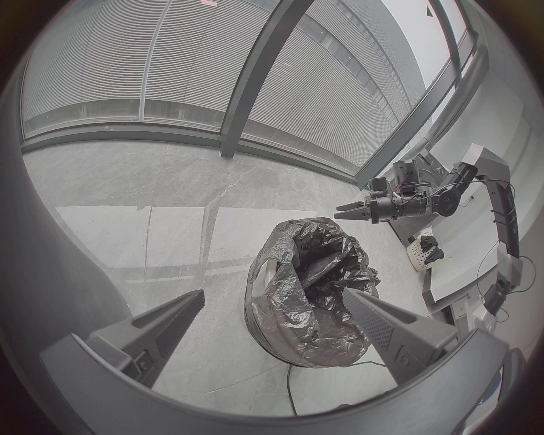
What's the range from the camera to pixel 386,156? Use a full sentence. Measured from the camera, pixel 386,156 is 1194 mm away.
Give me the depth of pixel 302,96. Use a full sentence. Looking through the camera, pixel 302,96 is about 668 mm away.
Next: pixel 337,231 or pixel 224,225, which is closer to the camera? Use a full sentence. Between pixel 337,231 and pixel 224,225, the one closer to the camera is pixel 337,231.
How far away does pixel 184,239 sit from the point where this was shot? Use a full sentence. Along the camera's viewing axis, pixel 184,239 is 367 mm out.
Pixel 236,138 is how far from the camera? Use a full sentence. Along the camera's viewing axis, pixel 236,138 is 637 mm out.
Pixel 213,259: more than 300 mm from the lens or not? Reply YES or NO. YES
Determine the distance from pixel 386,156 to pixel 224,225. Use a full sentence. The segment joining pixel 386,156 and pixel 224,225 has a length of 1655 mm.
